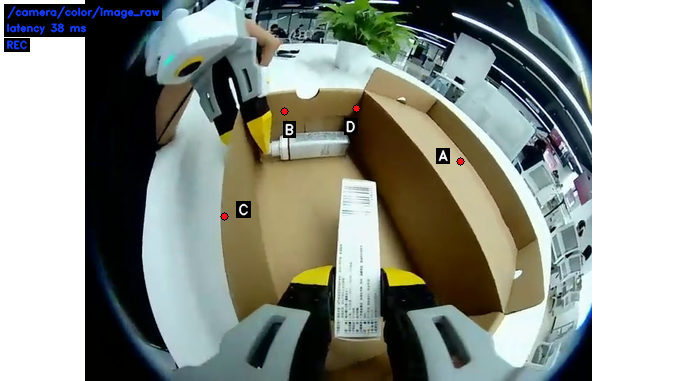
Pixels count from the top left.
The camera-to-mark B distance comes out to 17.2 centimetres.
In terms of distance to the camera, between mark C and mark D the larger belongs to mark D.
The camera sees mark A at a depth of 18.3 centimetres.
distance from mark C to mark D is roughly 20.4 centimetres
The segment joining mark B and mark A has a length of 23.1 centimetres.
